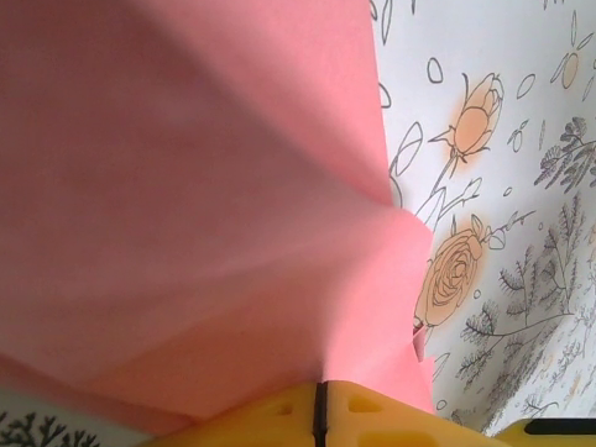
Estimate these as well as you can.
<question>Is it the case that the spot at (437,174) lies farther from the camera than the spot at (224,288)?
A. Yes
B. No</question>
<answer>A. Yes</answer>
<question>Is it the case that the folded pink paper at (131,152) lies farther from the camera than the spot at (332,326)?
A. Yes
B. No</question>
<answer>B. No</answer>
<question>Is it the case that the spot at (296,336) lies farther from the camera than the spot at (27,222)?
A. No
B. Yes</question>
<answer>B. Yes</answer>
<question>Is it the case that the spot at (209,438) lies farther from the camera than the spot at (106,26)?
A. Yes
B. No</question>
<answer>A. Yes</answer>
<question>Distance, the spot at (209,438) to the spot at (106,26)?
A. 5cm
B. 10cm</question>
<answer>A. 5cm</answer>
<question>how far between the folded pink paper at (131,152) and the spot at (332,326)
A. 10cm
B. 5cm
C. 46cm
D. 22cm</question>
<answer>B. 5cm</answer>
